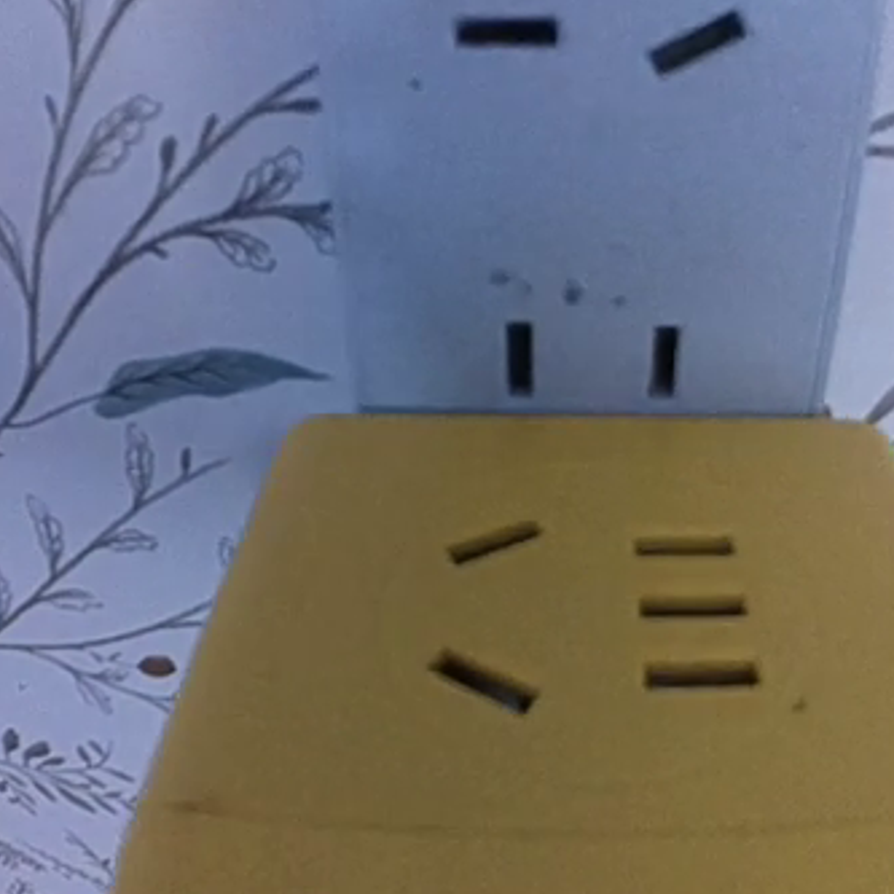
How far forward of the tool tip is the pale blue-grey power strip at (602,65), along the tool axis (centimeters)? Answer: About 0.7 cm.
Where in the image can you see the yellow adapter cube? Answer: (589,763)
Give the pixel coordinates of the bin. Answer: This photo doesn't show any bin.
